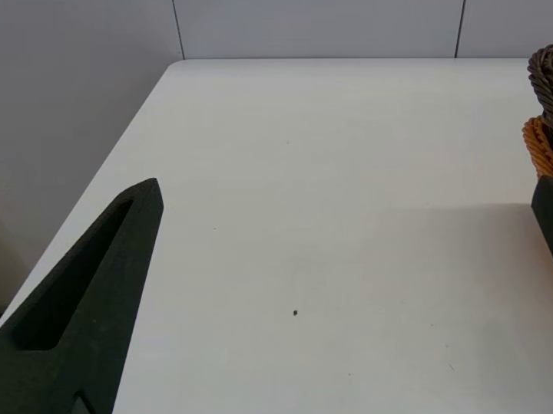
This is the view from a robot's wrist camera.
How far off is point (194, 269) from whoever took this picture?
About 40.8 centimeters.
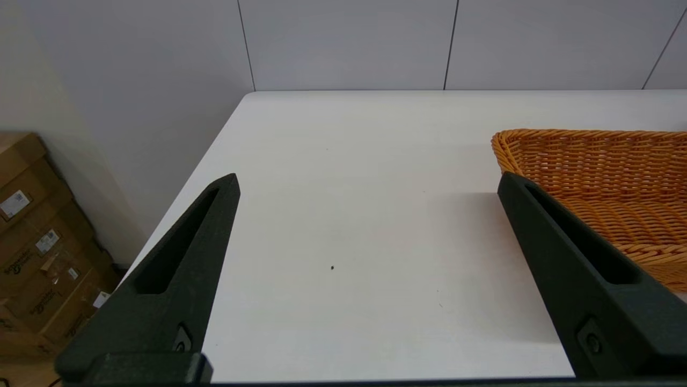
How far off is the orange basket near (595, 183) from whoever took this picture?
About 42.4 centimeters.
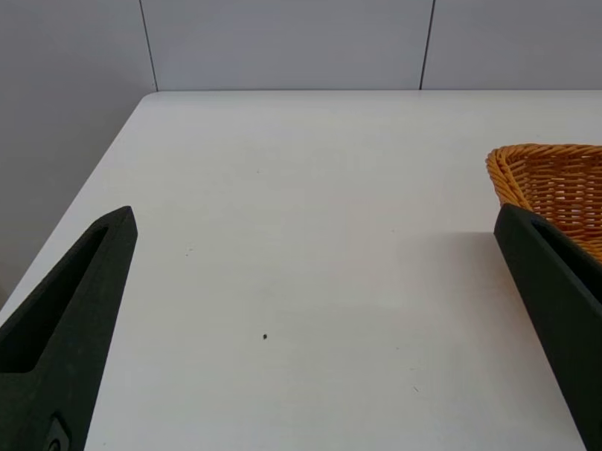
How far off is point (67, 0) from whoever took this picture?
About 65.7 centimeters.
